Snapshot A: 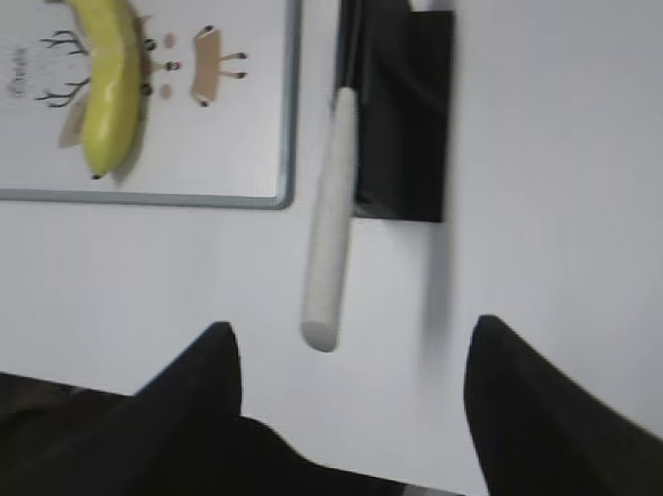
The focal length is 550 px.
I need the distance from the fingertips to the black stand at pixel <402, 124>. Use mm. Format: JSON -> {"answer_mm": 276}
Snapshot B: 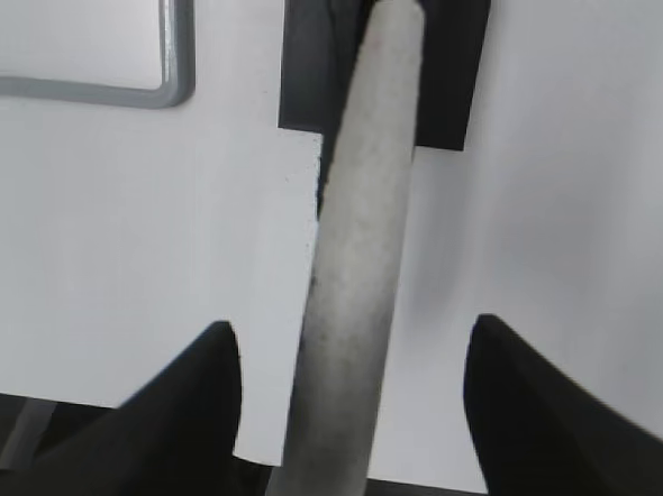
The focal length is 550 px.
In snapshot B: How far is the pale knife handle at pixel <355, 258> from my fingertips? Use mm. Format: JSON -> {"answer_mm": 33}
